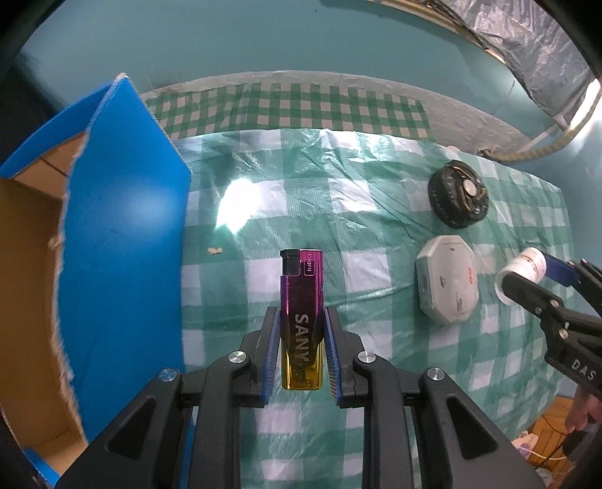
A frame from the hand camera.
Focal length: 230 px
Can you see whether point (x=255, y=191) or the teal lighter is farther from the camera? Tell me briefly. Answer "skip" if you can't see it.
skip
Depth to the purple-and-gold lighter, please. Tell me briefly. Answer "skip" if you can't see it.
11.6 cm.
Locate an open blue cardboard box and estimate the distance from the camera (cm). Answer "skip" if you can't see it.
(x=123, y=233), 8.4 cm
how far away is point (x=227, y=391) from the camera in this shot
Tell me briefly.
5.8 cm.
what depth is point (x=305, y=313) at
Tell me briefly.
Roughly 11.6 cm from the viewpoint.
